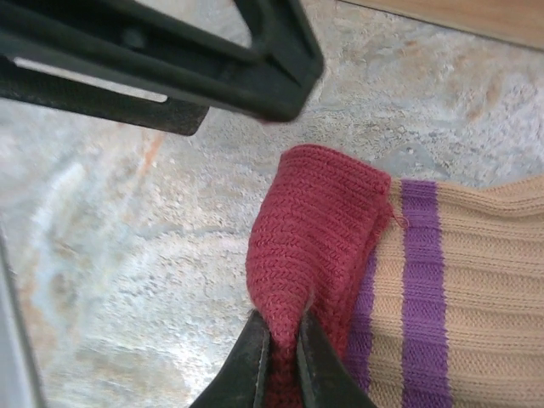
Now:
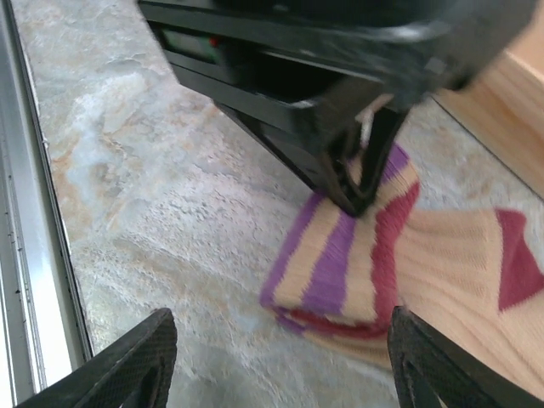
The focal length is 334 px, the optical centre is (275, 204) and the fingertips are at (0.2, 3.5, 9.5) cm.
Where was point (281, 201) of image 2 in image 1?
[229, 236]
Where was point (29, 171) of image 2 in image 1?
[3, 310]
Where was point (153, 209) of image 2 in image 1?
[106, 304]
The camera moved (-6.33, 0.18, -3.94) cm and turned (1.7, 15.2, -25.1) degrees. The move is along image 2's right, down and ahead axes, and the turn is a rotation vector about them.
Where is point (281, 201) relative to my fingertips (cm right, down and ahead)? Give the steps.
Match in image 1: (229, 236)
Lens distortion: small
Corrected for the turn = (229, 236) rotated by (-1.7, -15.2, 25.1) degrees = (123, 204)
Disparity in x = 123 - 281 = -158 px
Pixels from centre = 123 - 275 = -152 px
Depth = (focal length * move right - pixels from centre * move ahead) / disparity = (334 * (-6.33) - (-152) * (-3.94)) / (-158) = (-2114.22 - 598.88) / (-158) = -2713.1 / (-158) = 17.2 cm
Right of the camera = (x - centre x) * depth / focal length = (281 - 275) * 17.2 / 334 = 0.3 cm
Down from the camera = (y - centre y) * depth / focal length = (201 - 204) * 17.2 / 334 = -0.2 cm
Offset = (right, down, depth) - fingertips = (0.3, -0.2, 17.2) - (0.2, 3.5, 9.5) = (0.1, -3.7, 7.7) cm
Between the fingers? no
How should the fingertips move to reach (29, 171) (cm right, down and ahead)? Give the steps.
Match in image 1: (3, 310)
Lens distortion: small
Corrected for the turn = (3, 310) rotated by (-1.7, -15.2, 25.1) degrees = (-225, 165)
Disparity in x = -225 - 29 = -254 px
Pixels from centre = -225 - 275 = -500 px
Depth = (focal length * move right - pixels from centre * move ahead) / disparity = (334 * (-6.33) - (-500) * (-3.94)) / (-254) = (-2114.22 - 1970) / (-254) = -4084.22 / (-254) = 16.1 cm
Right of the camera = (x - centre x) * depth / focal length = (29 - 275) * 16.1 / 334 = -11.9 cm
Down from the camera = (y - centre y) * depth / focal length = (171 - 204) * 16.1 / 334 = -1.6 cm
Offset = (right, down, depth) - fingertips = (-11.9, -1.6, 16.1) - (0.2, 3.5, 9.5) = (-12.1, -5.1, 6.6) cm
Between the fingers? no
